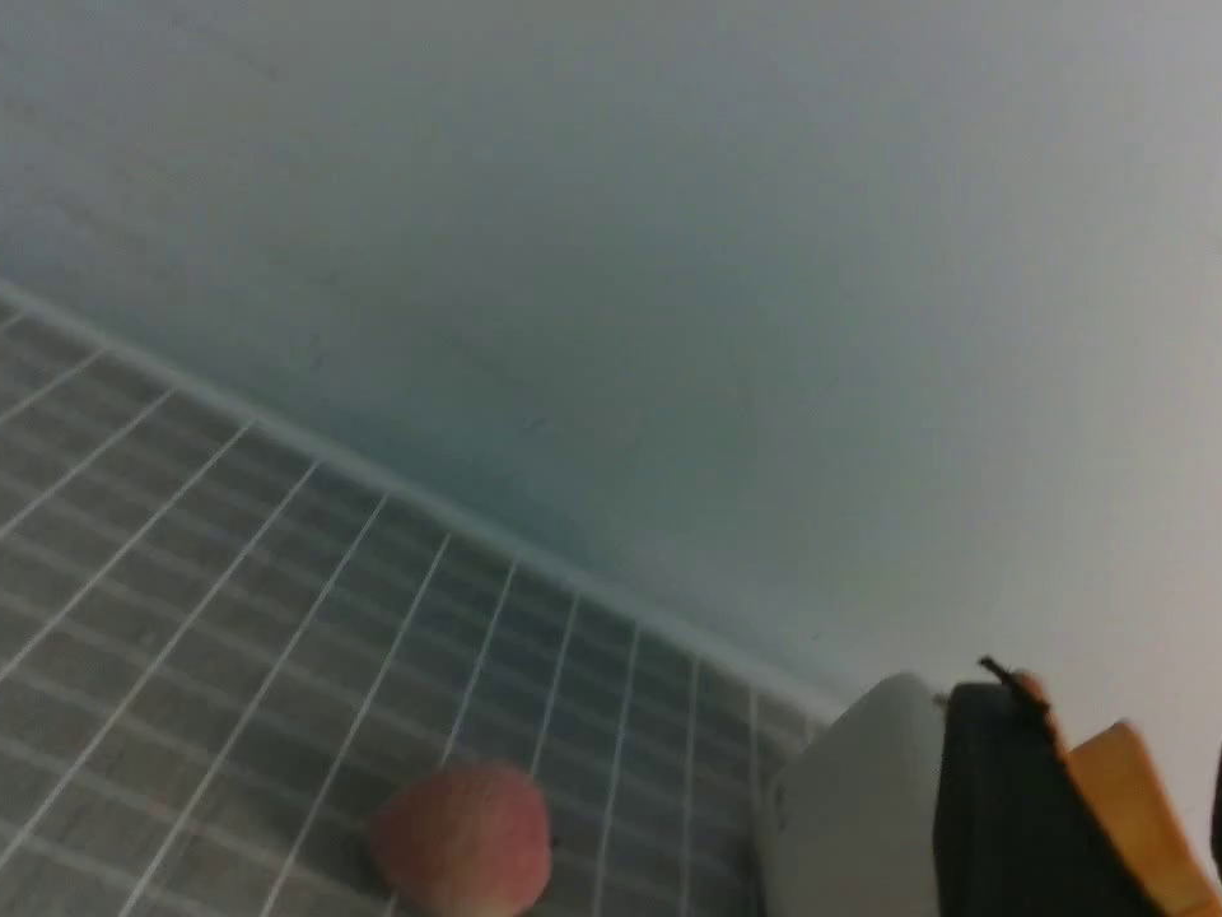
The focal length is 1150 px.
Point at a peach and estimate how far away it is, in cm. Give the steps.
Location: (461, 842)
Endpoints: (371, 838), (550, 838)
Size in pixels = 550 − 371 = 179 px
Physical size ≈ 7.6 cm
Distance from the camera = focal length × physical size ÷ size in pixels = 1150 × 7.6 ÷ 179 = 48.8 cm
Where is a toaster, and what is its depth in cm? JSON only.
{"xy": [854, 804], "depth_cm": 56.2}
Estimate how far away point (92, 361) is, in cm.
71.6
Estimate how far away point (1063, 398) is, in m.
0.674
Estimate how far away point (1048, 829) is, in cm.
8.4
